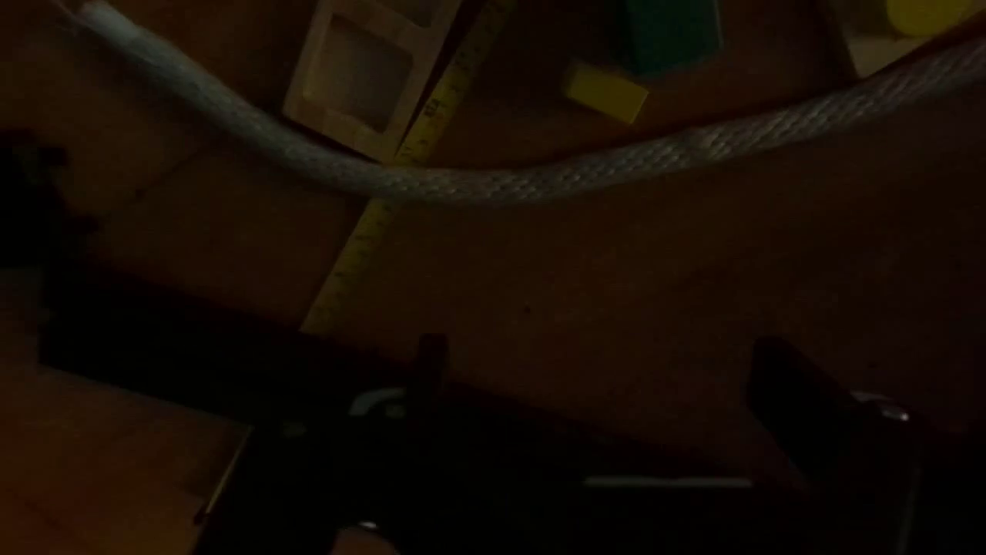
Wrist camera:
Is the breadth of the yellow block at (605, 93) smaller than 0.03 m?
Yes
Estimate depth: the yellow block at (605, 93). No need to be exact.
24 cm or so.
